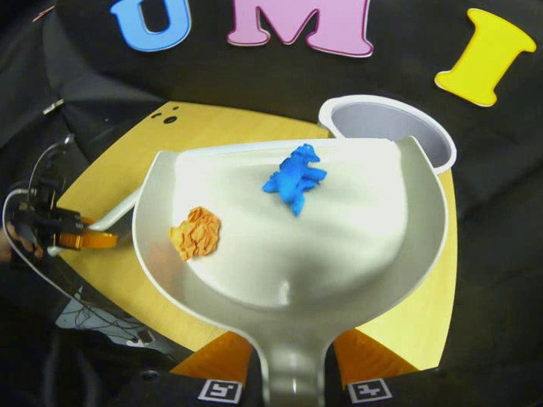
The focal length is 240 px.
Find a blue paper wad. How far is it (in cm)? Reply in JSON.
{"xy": [294, 176], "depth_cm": 16.8}
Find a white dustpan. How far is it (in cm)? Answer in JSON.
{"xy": [330, 237], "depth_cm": 16.2}
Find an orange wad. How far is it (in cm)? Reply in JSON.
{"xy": [195, 232], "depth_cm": 15.9}
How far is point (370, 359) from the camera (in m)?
0.09
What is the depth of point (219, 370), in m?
0.08
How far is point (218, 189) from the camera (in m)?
0.18
